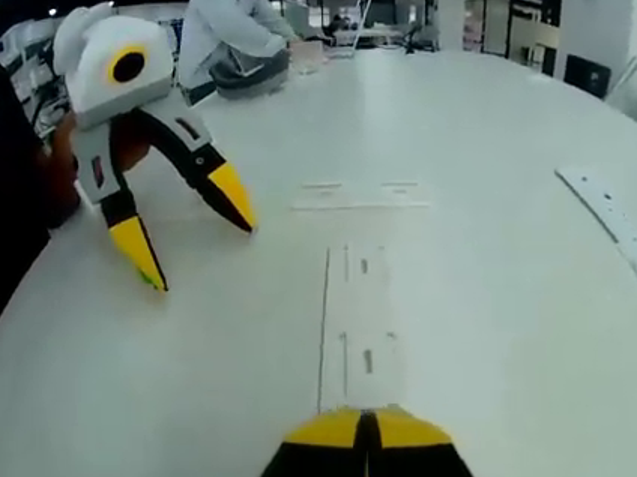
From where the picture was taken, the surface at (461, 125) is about 36.4 centimetres away.
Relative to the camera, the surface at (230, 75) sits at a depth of 55.5 centimetres.
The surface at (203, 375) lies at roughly 13.7 centimetres from the camera.
